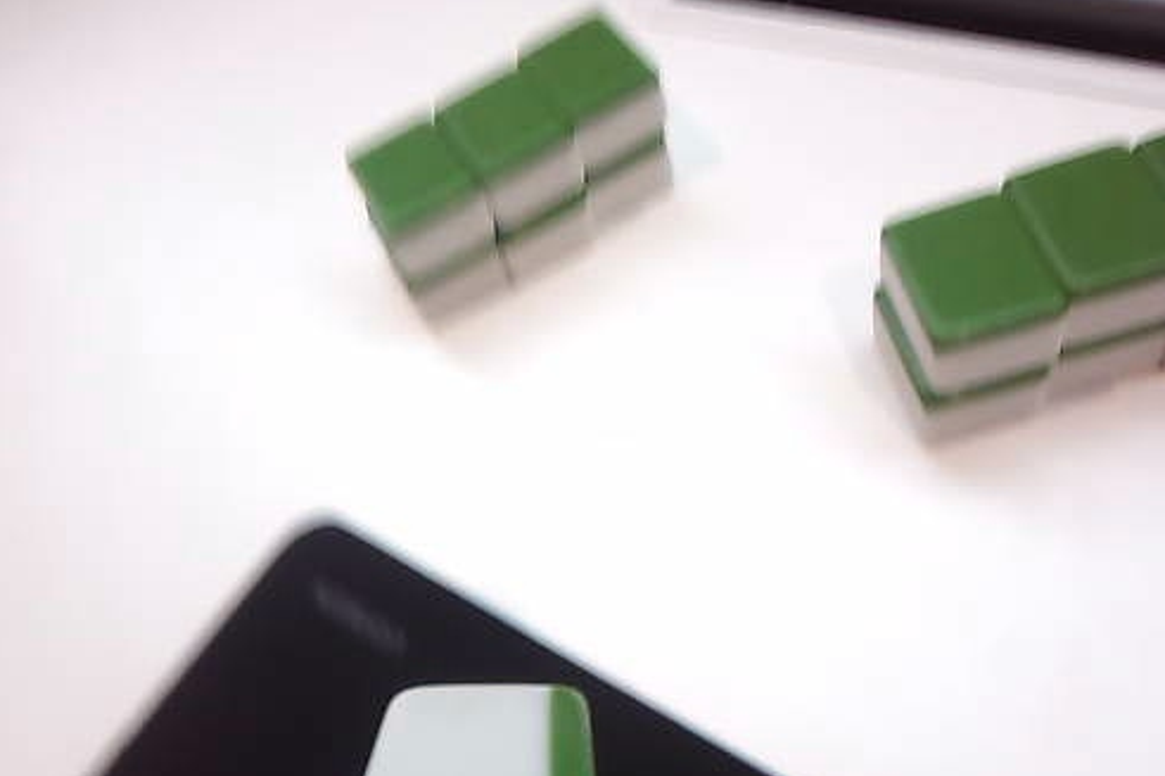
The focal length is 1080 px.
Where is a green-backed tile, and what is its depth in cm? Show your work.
Position in the image: (978, 281)
Endpoints: (911, 300), (1033, 242)
Span in pixels = sqrt((1033 - 911)**2 + (300 - 242)**2) = 135 px
Actual span ~ 3.2 cm
Depth = focal length * actual span / span in pixels = 1080 * 3.2 / 135 = 25.6 cm
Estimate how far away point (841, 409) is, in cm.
30.9
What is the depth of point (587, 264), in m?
0.36
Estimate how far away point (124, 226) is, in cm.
43.3
